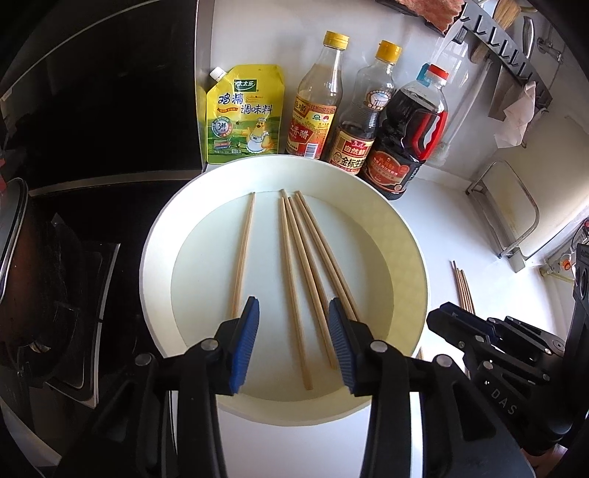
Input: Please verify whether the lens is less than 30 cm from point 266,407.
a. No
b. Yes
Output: b
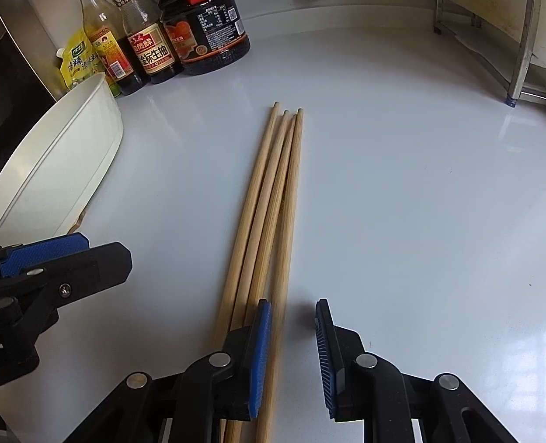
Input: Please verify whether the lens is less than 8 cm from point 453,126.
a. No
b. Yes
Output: a
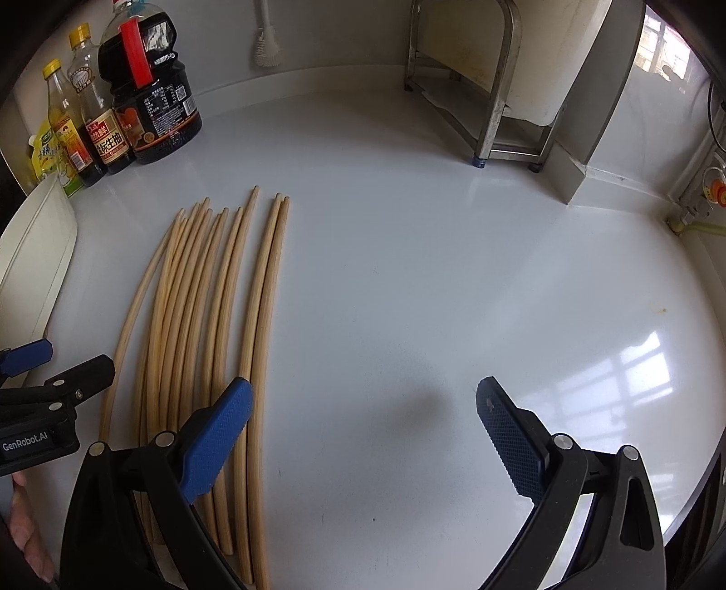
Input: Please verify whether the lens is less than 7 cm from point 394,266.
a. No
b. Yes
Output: a
